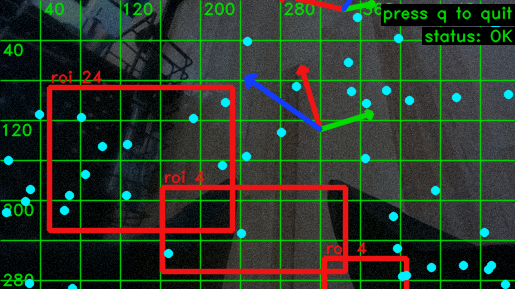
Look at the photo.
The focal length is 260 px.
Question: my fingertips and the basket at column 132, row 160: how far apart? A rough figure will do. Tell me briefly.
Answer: 26 centimeters in a straight line.

